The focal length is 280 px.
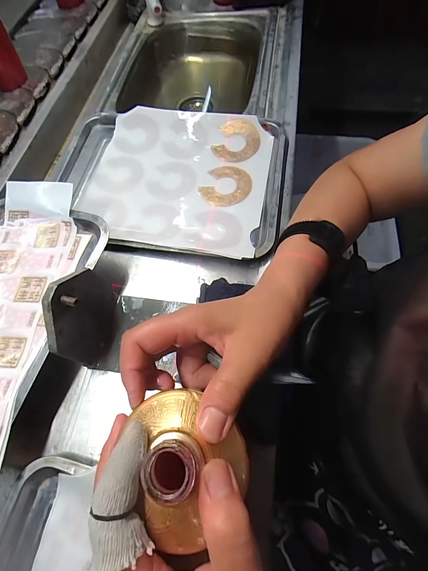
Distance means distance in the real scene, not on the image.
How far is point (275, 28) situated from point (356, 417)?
844 millimetres

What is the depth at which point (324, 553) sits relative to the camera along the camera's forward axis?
36.8 centimetres

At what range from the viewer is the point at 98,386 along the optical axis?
0.34m

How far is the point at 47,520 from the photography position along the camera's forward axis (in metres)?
0.28

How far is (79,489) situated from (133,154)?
51.3 centimetres

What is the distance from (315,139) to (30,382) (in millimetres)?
1211

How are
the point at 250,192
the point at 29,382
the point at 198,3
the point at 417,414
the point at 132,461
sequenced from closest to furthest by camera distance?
1. the point at 132,461
2. the point at 417,414
3. the point at 29,382
4. the point at 250,192
5. the point at 198,3

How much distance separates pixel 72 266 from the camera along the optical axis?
14.13 inches

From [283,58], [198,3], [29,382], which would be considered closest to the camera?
[29,382]

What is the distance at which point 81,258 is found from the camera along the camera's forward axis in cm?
36.1

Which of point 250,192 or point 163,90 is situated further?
point 163,90

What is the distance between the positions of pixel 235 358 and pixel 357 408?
215 millimetres

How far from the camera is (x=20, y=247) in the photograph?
1.220 ft

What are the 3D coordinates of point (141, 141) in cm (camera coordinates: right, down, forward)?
(-14.0, -27.0, 52.2)

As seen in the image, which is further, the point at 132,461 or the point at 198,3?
the point at 198,3

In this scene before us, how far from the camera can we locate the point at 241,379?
165 millimetres

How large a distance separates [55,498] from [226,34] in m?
1.03

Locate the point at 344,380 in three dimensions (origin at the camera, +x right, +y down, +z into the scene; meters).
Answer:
(0.147, 0.108, 0.337)

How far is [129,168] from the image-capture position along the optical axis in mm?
500

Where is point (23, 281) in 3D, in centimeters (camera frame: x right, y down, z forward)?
(-25.2, -0.6, 35.0)

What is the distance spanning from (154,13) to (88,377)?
830mm

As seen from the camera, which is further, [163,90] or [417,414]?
[163,90]

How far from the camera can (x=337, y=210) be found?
0.32 metres
